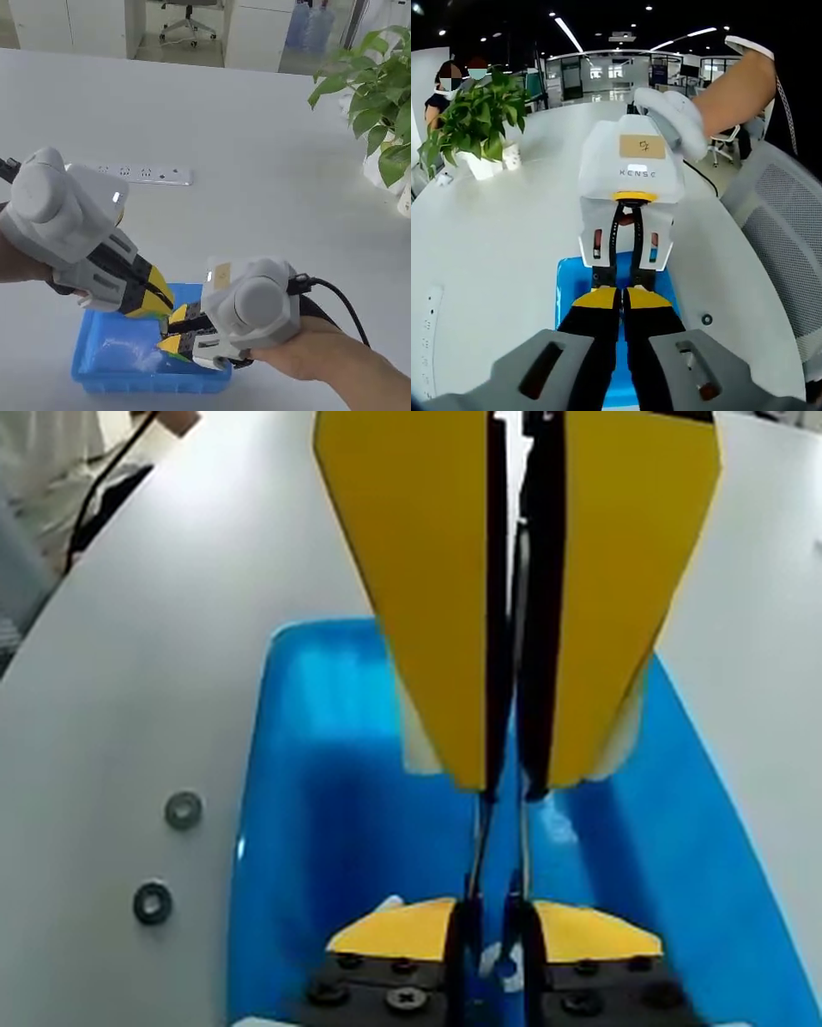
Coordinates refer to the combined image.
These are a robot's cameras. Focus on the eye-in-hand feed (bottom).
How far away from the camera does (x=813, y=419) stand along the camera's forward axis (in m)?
2.319

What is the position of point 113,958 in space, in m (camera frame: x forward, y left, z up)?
(0.141, 0.101, -0.080)

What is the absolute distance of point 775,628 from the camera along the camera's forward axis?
0.245 metres

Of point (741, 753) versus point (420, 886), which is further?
point (741, 753)

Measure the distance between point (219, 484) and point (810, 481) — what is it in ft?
2.048

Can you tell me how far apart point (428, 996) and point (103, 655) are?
24.2 centimetres

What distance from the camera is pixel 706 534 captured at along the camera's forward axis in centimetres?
31.9

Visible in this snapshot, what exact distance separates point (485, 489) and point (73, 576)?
0.345 m

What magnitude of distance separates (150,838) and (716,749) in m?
0.223

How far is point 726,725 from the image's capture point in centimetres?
20.0

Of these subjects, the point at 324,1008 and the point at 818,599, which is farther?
the point at 818,599

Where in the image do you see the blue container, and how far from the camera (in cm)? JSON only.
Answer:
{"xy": [728, 889], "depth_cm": 10.8}

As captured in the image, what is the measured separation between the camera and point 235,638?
24.5cm

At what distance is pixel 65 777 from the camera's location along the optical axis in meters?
0.188

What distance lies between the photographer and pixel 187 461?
42.2cm

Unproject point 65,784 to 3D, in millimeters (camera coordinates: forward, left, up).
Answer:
(186, 146, -31)

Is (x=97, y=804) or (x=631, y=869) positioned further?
(x=97, y=804)

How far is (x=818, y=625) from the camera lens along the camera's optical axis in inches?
9.72
